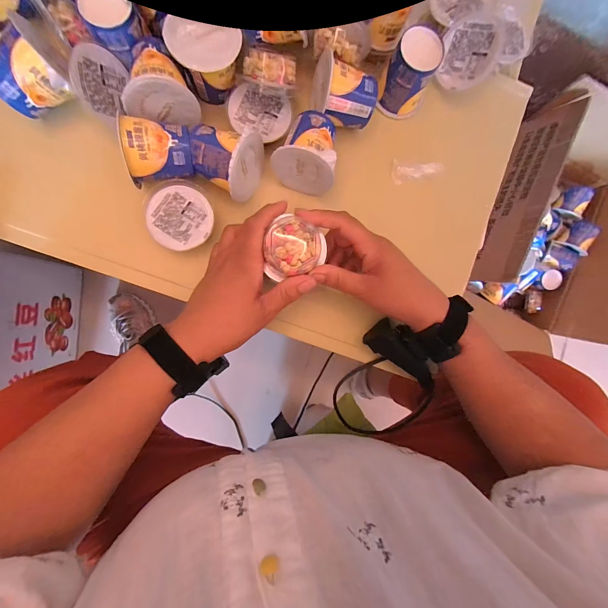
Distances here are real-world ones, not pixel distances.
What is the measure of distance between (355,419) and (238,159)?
0.427 m

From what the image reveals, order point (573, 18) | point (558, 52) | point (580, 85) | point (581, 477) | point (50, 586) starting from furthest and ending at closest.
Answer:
point (558, 52) > point (573, 18) > point (580, 85) > point (581, 477) > point (50, 586)

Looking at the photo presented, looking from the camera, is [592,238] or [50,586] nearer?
[50,586]

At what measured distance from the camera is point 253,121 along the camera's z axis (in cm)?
30.4

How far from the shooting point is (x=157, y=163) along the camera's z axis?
268 mm

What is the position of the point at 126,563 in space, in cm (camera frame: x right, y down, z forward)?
(-11.2, 16.4, 17.4)

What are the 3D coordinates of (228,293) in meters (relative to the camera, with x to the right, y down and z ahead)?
(-0.069, -0.010, 0.251)

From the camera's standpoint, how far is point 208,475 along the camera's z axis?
0.224m

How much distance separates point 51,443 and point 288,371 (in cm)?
56.7

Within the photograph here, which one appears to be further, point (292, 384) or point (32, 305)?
point (292, 384)

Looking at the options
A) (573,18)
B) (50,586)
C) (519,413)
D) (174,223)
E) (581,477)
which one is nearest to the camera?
(50,586)

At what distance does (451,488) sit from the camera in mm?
218

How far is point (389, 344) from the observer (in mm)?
300

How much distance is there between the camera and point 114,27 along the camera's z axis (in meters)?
0.254

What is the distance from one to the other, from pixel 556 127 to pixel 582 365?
973 millimetres

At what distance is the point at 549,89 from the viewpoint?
74.4cm

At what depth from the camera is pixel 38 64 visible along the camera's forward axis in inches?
9.84

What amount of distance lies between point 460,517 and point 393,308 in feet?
0.534

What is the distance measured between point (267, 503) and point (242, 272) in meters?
0.182

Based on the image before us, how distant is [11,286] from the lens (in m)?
0.475

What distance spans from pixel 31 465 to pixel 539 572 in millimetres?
322

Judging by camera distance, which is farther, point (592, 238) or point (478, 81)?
point (592, 238)

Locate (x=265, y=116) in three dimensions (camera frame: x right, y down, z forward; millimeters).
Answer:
(-42, -205, 302)
